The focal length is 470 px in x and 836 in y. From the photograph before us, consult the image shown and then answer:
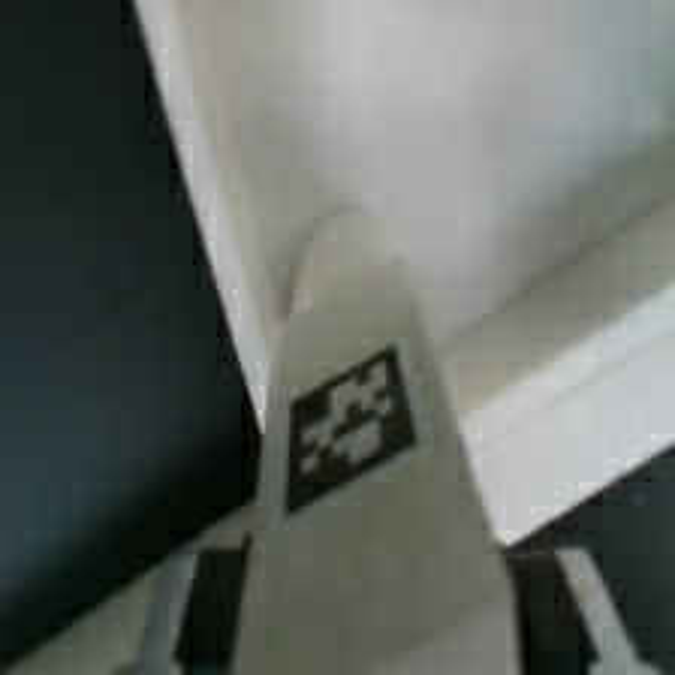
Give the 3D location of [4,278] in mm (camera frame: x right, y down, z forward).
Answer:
(-99, -9, 140)

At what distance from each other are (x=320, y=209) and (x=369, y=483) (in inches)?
3.14

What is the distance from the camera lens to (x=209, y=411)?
0.152 metres

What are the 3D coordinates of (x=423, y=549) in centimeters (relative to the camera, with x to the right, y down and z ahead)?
(1.0, 1.5, 5.8)

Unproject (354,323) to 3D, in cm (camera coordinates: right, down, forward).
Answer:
(0.2, -0.1, 9.9)

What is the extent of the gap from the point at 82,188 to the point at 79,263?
0.013m

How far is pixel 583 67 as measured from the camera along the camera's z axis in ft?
0.443

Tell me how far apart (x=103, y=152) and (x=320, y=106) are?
0.061 m

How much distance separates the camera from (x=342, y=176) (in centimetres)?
13.8

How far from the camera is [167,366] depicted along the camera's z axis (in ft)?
0.486

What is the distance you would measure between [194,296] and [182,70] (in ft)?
0.157

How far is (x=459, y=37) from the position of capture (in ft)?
0.432

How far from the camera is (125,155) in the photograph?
13.4 cm

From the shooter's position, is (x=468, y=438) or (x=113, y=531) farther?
(x=113, y=531)

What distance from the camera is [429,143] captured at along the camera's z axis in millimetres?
138

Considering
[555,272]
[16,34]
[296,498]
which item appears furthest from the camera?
[555,272]

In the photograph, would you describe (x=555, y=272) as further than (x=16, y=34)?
Yes

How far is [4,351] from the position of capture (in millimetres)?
145

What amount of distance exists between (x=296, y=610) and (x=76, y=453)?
0.122 metres

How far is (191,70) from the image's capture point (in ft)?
0.351

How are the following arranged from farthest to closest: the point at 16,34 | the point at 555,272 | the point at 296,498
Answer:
the point at 555,272 → the point at 16,34 → the point at 296,498

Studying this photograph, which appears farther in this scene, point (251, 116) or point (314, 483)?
point (251, 116)
